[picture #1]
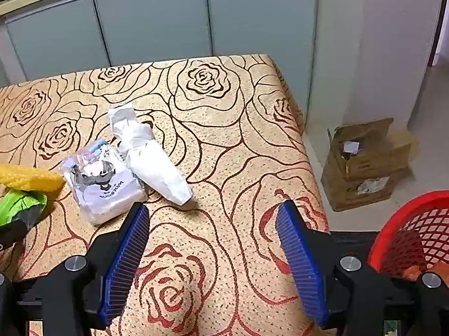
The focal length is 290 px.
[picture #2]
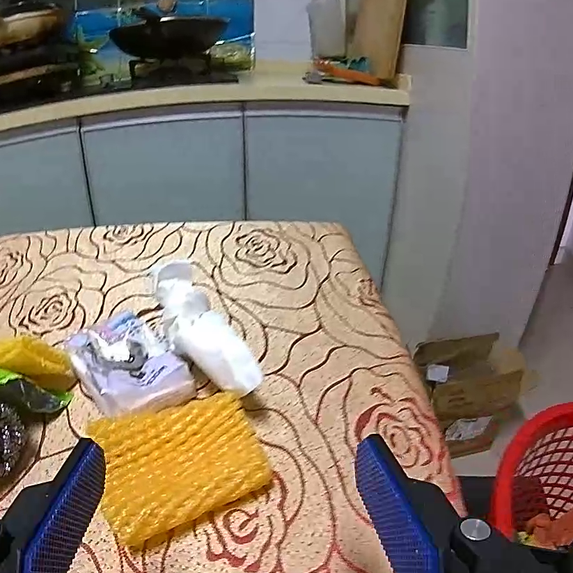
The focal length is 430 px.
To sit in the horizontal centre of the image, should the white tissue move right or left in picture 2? right
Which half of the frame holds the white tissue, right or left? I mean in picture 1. left
